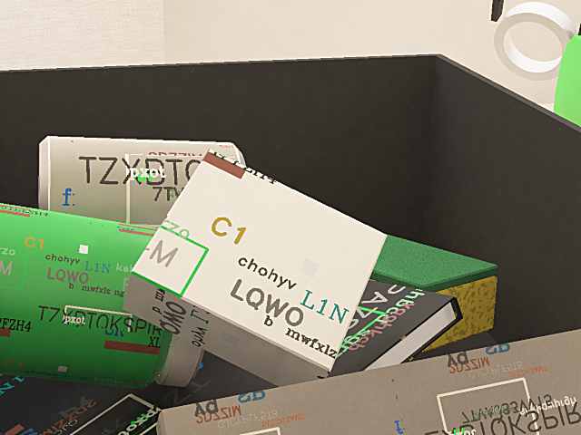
> At what distance from the camera does the jar at <80, 304> appear? (Unit: centimetres) Leave out the unit.
35.7
> camera distance: the point at <105, 322> less than the point at <48, 60>? Answer yes or no.
Yes.
> What's the depth of the box at <254, 273> in this frame? (Unit: centimetres) Leave out the unit.
34.7
> Need depth of the point at <260, 220> from the camera. (Unit: centimetres) Leave out the unit.
36.2
